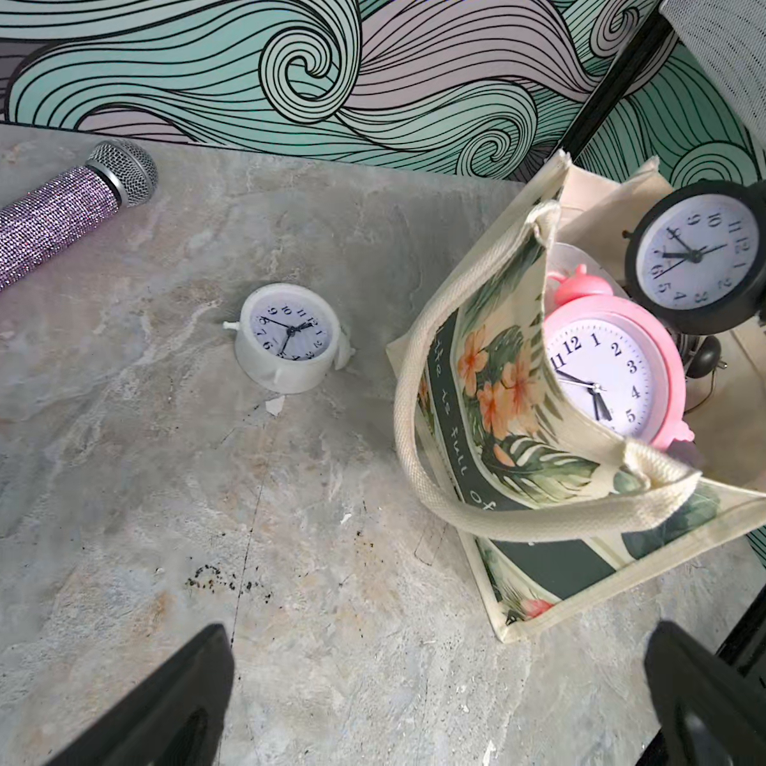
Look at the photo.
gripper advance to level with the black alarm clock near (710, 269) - 21.7 centimetres
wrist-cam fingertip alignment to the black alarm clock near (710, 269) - right: 17.4 centimetres, up: 2.9 centimetres
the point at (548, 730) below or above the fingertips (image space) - below
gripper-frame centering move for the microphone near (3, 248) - left: 31.6 centimetres, up: 3.5 centimetres
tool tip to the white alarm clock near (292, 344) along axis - 29.7 centimetres
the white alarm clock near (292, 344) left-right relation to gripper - left
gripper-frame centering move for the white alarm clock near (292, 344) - left: 13.1 centimetres, down: 5.0 centimetres
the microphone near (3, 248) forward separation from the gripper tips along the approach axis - 25.9 centimetres
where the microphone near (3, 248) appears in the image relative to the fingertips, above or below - above
